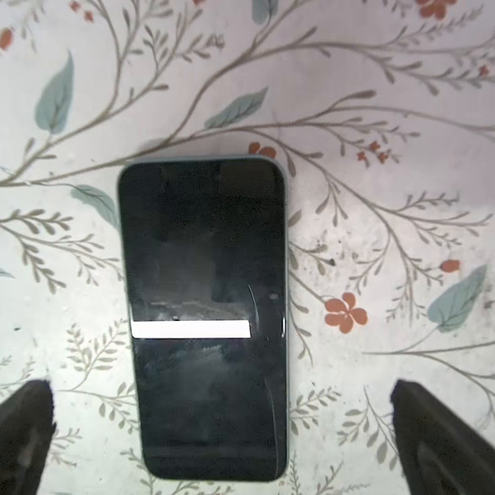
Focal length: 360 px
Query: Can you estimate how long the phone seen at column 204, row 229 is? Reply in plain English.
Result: 143 mm end to end.
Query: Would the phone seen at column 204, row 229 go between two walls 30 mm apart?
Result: no
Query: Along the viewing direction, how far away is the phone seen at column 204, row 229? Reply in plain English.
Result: Its depth is about 149 mm.
